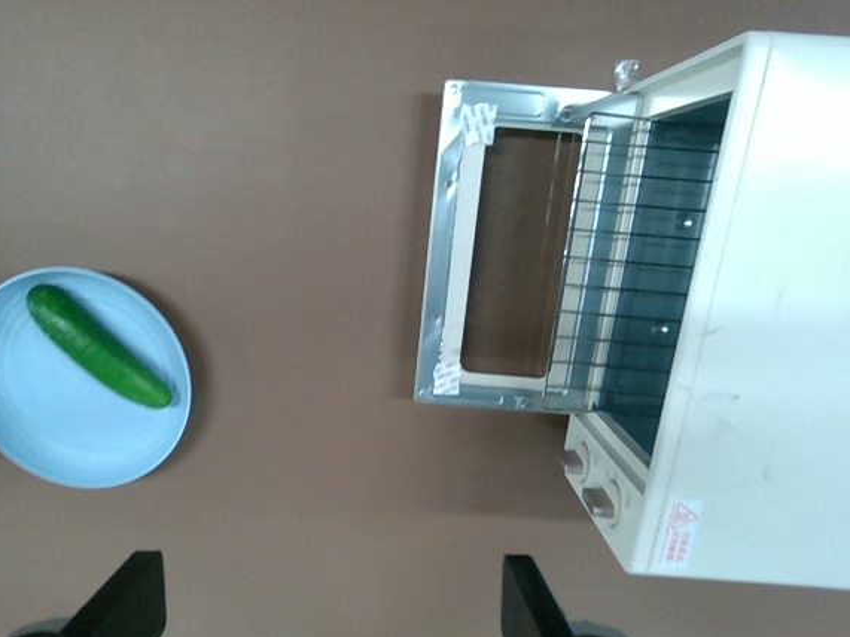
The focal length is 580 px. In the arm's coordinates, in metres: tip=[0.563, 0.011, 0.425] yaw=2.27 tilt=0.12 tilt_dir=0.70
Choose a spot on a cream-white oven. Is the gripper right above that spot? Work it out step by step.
Cream-white oven: at (768, 298)
Where the gripper would land: (371, 303)
Gap right in the image ≈ 0.251 m
Gap up in the image ≈ 0.033 m
Image right, in the arm's axes = (cos(yaw), sin(yaw)) = (cos(2.27), sin(2.27)) = (-0.644, 0.765)
Image up, in the arm's axes = (-sin(yaw), cos(yaw)) = (-0.765, -0.644)
Move = gap right · image right + gap up · image up = 0.251 · (-0.644, 0.765) + 0.033 · (-0.765, -0.644) = (-0.187, 0.171) m
New position = tip + move = (0.563, 0.011) + (-0.187, 0.171) = (0.376, 0.182) m
Distance to move = √((-0.187)² + 0.171²) = 0.253 m
Lined up (within 0.02 m)? 0.253 ≥ 0.02, so no
